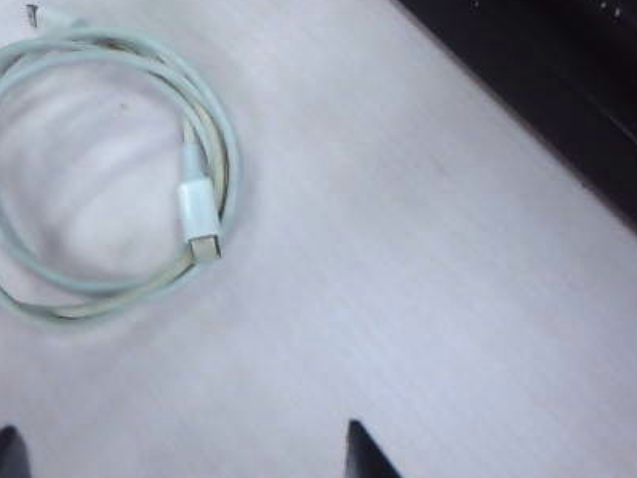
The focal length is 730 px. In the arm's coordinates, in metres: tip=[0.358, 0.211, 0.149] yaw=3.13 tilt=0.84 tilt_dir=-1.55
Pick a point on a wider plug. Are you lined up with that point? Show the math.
Wider plug: pixel (199, 215)
Where the gripper would land, going straight down: (243, 400)
Gap right in the picture ≈ -0.015 m
Gap up in the picture ≈ 0.050 m
Picture right, in the arm's axes = (cos(yaw), sin(yaw)) = (cos(3.13), sin(3.13)) = (-1.000, 0.012)
Picture up, in the arm's axes = (-sin(yaw), cos(yaw)) = (-0.012, -1.000)
Move = gap right × picture right + gap up × picture up = -0.015 × (-1.000, 0.012) + 0.050 × (-0.012, -1.000) = (0.014, -0.050) m
New position = tip + move = (0.358, 0.211) + (0.014, -0.050) = (0.372, 0.161) m
Distance to move = √(0.014² + (-0.050)²) = 0.052 m
Lined up (within 0.02 m)? 0.052 ≥ 0.02, so no
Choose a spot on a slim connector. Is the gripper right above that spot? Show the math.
Slim connector: pixel (50, 16)
Where the gripper would land, going straight down: (243, 400)
Gap right in the picture ≈ -0.064 m
Gap up in the picture ≈ 0.112 m
Picture right, in the arm's axes = (cos(yaw), sin(yaw)) = (cos(3.13), sin(3.13)) = (-1.000, 0.012)
Picture up, in the arm's axes = (-sin(yaw), cos(yaw)) = (-0.012, -1.000)
Move = gap right × picture right + gap up × picture up = -0.064 × (-1.000, 0.012) + 0.112 × (-0.012, -1.000) = (0.063, -0.113) m
New position = tip + move = (0.358, 0.211) + (0.063, -0.113) = (0.421, 0.098) m
Distance to move = √(0.063² + (-0.113)²) = 0.129 m
Lined up (within 0.02 m)? 0.129 ≥ 0.02, so no
